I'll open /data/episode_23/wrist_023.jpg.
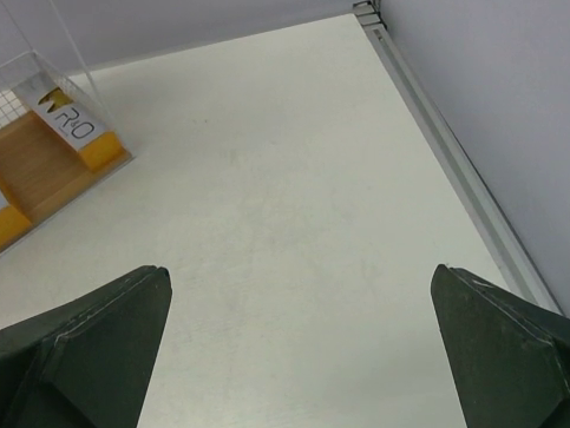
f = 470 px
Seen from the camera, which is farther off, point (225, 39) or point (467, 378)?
Point (225, 39).

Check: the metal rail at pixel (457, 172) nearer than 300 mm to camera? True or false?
False.

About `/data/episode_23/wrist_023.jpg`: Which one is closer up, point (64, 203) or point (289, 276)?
Point (289, 276).

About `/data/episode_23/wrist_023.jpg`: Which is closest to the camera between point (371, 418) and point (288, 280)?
Point (371, 418).

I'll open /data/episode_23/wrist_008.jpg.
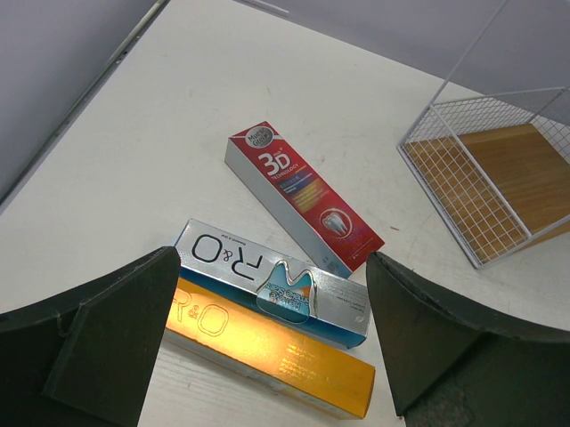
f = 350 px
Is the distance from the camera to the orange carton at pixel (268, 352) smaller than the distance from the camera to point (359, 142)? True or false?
True.

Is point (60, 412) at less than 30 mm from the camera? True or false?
False.

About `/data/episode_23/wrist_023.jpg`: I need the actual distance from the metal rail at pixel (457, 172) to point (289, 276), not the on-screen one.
Approximately 232 mm.

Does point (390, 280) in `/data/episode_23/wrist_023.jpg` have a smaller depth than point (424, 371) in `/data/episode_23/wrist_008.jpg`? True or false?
False.

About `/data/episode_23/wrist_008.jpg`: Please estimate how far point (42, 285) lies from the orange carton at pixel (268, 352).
Approximately 201 mm.

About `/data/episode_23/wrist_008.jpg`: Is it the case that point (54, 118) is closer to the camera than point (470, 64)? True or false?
True.

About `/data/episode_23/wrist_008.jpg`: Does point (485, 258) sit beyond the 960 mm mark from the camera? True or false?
False.

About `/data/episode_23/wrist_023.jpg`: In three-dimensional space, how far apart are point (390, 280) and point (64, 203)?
Approximately 387 mm.

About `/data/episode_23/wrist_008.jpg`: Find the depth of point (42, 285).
Approximately 296 mm.

